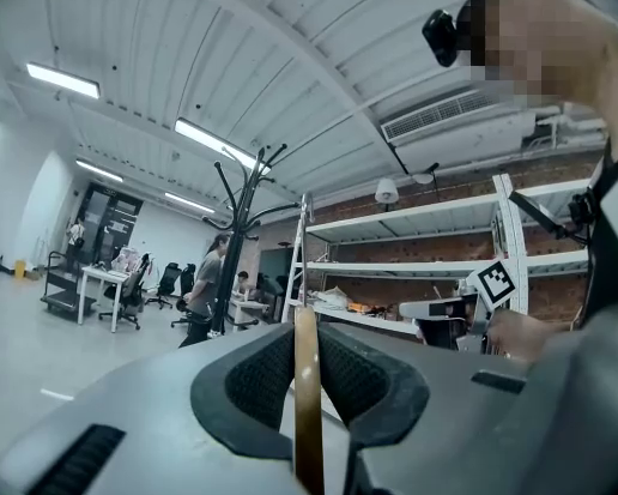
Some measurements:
[request] Out of the spot at (295, 181) and the spot at (383, 321), which one is the farther away?
[reply] The spot at (295, 181)
[request] What's the range from the camera to the spot at (389, 96)? In metres, please. No need to be exact.
[reply] 1.3 m
[request] depth of the spot at (320, 98)
In metres, please. No need to be exact.
[reply] 1.4 m
[request] What's the distance from my viewpoint to the spot at (349, 273)? In metres, please. No need to be exact.
[reply] 2.3 m
